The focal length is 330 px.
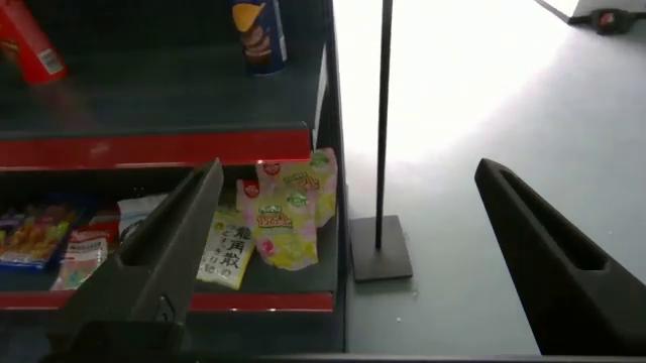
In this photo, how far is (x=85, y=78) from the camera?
557mm

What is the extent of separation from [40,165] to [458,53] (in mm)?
2499

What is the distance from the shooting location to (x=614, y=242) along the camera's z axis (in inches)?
50.94

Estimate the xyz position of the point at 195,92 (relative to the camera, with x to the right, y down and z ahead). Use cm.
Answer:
(-18.7, -13.3, 48.3)

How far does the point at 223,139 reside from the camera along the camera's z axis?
0.405 meters

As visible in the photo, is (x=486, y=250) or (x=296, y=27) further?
(x=486, y=250)

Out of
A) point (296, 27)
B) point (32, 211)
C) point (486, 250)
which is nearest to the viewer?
point (296, 27)

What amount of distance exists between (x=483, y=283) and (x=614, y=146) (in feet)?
3.654

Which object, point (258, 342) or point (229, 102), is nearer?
point (229, 102)

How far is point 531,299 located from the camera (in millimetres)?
91

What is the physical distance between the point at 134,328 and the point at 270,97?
0.418 m

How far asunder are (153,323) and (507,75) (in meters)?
2.511

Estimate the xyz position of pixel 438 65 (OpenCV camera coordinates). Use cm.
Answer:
(79.3, -81.1, 226.3)

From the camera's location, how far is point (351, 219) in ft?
4.657

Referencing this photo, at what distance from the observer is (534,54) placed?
2.264 metres

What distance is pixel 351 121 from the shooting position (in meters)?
1.939

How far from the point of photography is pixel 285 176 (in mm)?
710

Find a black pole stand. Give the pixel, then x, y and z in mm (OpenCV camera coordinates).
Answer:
(382,150), at (178, -97, 995)
